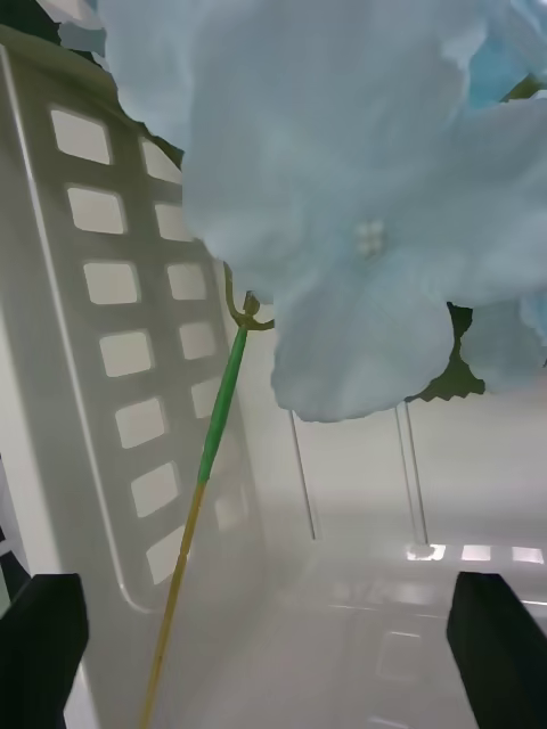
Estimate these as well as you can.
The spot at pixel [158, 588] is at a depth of 6.3 inches.
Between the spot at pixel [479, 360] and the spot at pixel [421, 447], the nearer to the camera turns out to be the spot at pixel [479, 360].
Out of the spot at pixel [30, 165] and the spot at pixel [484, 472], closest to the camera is the spot at pixel [30, 165].
